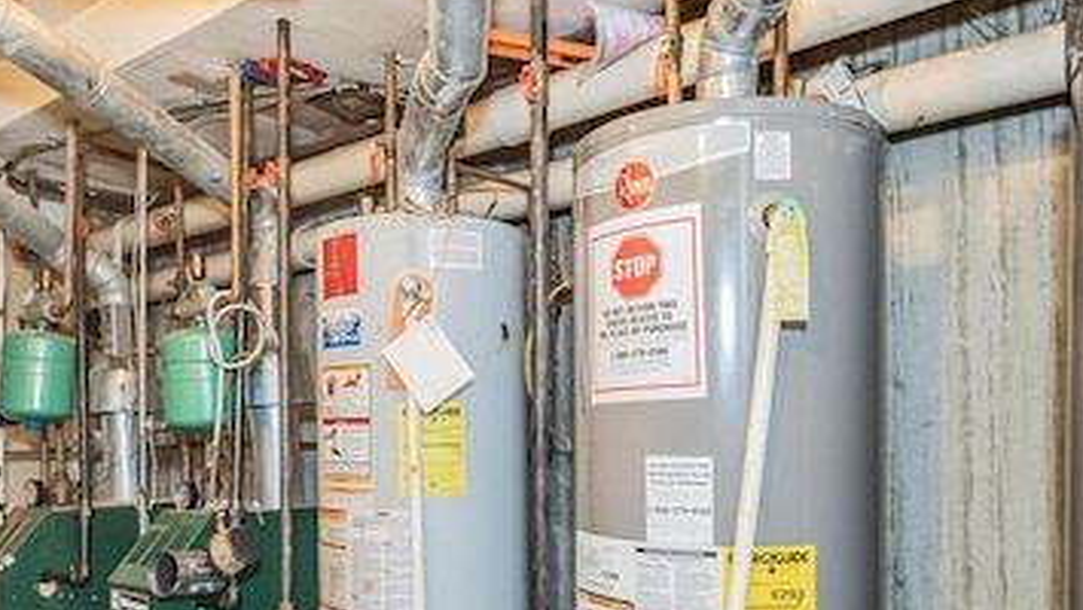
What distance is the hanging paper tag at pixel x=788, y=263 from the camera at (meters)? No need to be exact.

around 1.52 m

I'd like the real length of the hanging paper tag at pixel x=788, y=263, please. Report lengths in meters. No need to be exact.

around 0.18 m

